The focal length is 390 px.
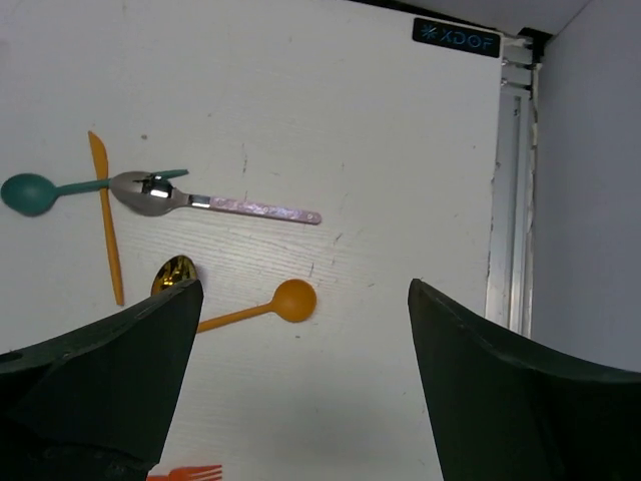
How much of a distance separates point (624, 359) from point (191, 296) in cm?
36.0

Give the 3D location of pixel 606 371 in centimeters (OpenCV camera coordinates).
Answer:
(5.0, 2.2, 6.8)

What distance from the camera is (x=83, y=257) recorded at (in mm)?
392

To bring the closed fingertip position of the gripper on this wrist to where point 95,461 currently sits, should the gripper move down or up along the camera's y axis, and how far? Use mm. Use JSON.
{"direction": "down", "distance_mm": 29}

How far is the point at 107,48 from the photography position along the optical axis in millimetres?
434

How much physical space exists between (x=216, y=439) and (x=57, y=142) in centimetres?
34.6

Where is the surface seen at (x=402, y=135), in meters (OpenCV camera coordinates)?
(0.092, -0.125, 0.443)

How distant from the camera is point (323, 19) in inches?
18.21

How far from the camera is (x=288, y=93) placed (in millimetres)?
442

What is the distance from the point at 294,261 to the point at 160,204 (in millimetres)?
148

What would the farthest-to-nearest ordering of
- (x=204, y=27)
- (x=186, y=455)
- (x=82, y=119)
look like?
1. (x=204, y=27)
2. (x=82, y=119)
3. (x=186, y=455)

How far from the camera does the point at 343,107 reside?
444mm

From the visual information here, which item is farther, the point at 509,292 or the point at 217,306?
the point at 509,292

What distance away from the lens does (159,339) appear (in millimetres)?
112

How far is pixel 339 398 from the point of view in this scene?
0.385 metres

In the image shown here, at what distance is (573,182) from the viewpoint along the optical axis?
1.366ft

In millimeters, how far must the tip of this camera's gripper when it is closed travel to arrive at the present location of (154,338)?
58

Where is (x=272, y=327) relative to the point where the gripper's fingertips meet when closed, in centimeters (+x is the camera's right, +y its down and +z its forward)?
(-4.2, 6.4, 24.4)

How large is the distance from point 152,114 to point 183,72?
6.0 cm

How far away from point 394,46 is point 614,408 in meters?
0.492

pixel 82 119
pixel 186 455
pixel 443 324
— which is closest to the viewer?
pixel 443 324

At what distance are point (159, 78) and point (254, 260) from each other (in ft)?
0.758

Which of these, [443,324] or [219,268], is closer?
[443,324]

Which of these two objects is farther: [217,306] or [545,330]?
[545,330]

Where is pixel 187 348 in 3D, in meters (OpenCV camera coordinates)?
(-0.046, 0.035, 0.136)

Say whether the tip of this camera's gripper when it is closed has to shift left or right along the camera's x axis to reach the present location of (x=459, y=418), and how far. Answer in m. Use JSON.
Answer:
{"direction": "right", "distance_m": 0.041}

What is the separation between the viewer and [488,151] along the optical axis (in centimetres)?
44.8
